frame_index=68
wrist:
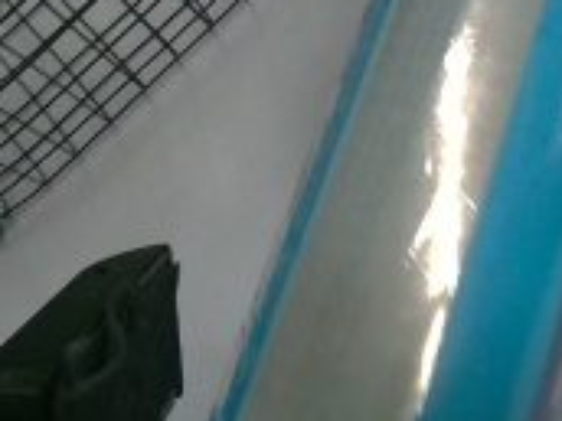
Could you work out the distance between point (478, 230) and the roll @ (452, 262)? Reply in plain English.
~0.6 centimeters

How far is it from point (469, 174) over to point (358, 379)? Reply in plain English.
Around 3.6 centimeters, point to point.

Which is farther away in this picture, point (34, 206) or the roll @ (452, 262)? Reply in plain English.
Farther: point (34, 206)

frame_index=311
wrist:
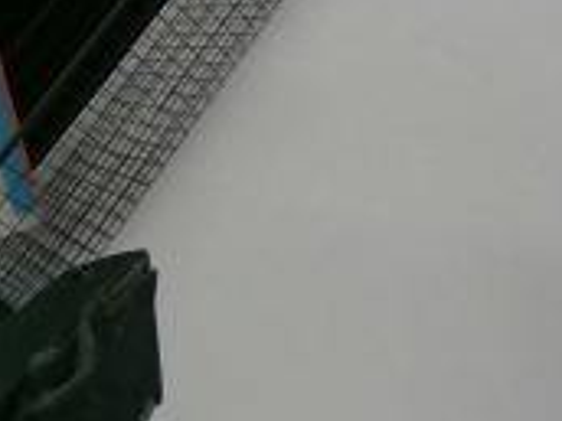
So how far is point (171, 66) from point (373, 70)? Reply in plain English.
Around 19.1 centimeters.

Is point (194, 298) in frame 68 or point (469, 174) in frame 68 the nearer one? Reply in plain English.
Point (469, 174) in frame 68 is closest.

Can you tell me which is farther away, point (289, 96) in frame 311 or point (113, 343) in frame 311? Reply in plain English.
I'd go with point (289, 96) in frame 311.

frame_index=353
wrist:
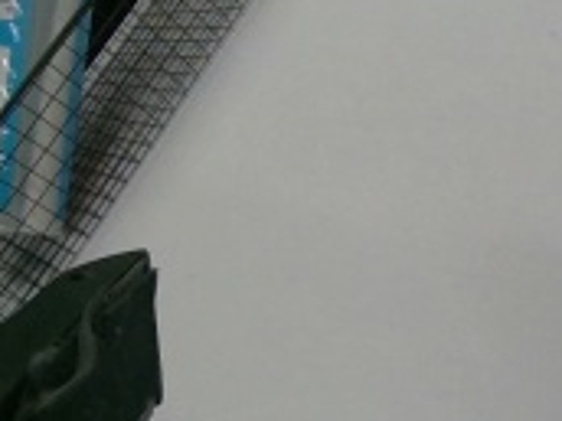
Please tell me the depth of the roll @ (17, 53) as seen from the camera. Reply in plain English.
Depth: 42.6 centimeters.

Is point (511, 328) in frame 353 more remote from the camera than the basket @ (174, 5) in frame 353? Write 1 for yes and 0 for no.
0

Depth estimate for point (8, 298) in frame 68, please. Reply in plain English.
The camera is 20.0 centimeters from point (8, 298) in frame 68.

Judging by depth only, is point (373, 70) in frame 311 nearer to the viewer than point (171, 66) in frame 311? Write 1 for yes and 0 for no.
1

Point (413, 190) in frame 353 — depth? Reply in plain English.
Maybe 27.5 centimeters.

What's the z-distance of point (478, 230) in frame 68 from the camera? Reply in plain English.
10.5 centimeters.

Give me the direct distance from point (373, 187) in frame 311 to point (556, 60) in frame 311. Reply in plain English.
They're about 9.2 centimeters apart.

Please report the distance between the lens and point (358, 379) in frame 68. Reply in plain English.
Maybe 10.4 centimeters.

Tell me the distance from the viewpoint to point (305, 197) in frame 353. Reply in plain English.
It's 31.5 centimeters away.

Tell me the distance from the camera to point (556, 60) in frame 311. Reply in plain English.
28.0 centimeters.

